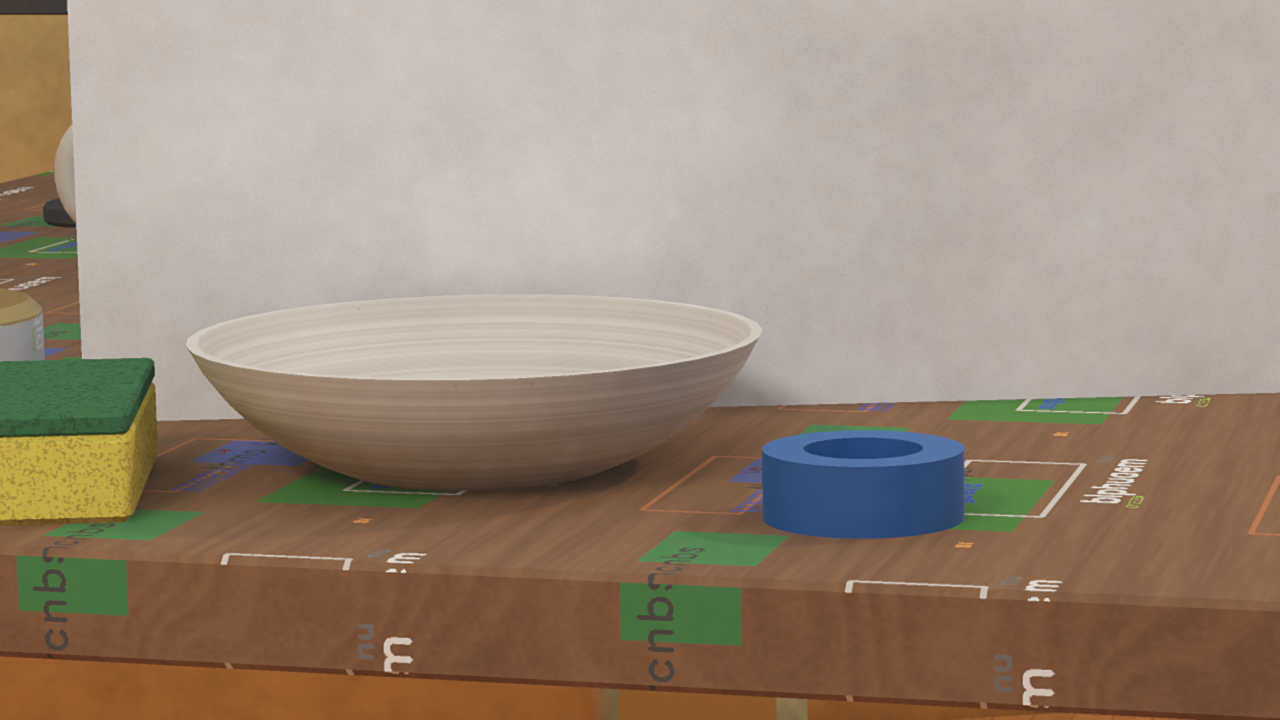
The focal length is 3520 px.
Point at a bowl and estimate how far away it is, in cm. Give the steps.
Pixel: (475, 412)
Edge pixels: (224, 399), (728, 385)
Size in the image = sqrt((728 - 224)**2 + (399 - 385)**2) = 504 px
Real size ~ 14.1 cm
Distance = focal length * real size / size in the image = 3520 * 14.1 / 504 = 98.5 cm
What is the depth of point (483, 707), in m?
3.810
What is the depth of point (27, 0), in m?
1.708
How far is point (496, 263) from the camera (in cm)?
110.8
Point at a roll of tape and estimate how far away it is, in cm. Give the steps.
Pixel: (863, 484)
Edge pixels: (762, 484), (964, 484)
Size in the image = 964 - 762 = 202 px
Real size ~ 5.3 cm
Distance = focal length * real size / size in the image = 3520 * 5.3 / 202 = 92.4 cm
